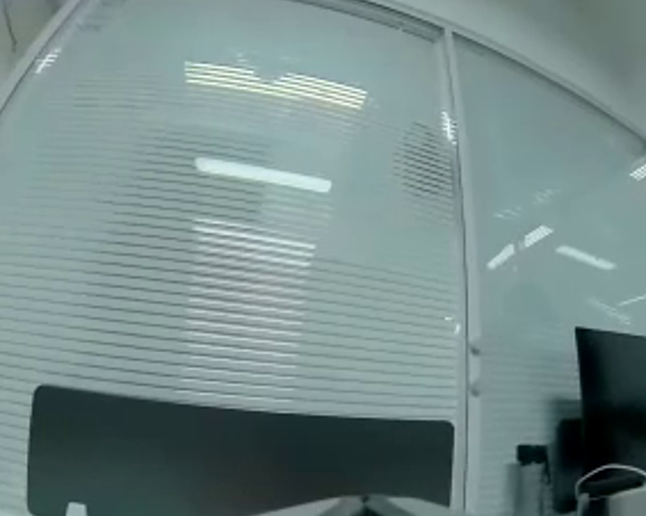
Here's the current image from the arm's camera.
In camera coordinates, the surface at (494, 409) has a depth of 0.676 meters.
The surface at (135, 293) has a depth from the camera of 0.635 meters.
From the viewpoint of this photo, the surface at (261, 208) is 0.764 meters away.
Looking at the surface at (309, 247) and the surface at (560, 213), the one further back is the surface at (560, 213).
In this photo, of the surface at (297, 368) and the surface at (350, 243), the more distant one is the surface at (350, 243).
